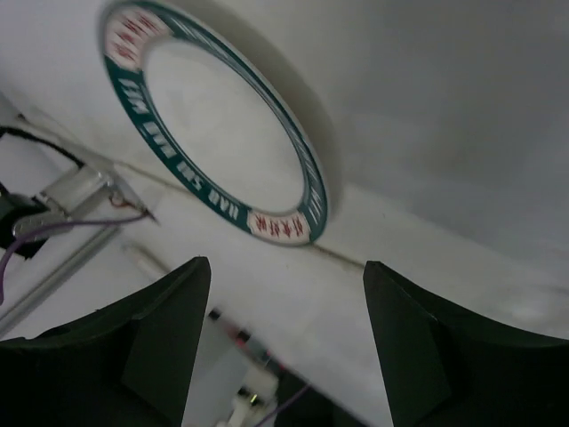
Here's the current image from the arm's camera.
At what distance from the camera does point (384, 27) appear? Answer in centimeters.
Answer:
11.9 centimeters
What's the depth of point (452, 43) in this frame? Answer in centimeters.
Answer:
10.9 centimeters
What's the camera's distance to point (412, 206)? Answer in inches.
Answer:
6.9 inches
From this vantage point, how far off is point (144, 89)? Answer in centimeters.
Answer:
24.4 centimeters
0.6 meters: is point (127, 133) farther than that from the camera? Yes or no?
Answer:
No
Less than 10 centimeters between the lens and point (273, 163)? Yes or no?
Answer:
No
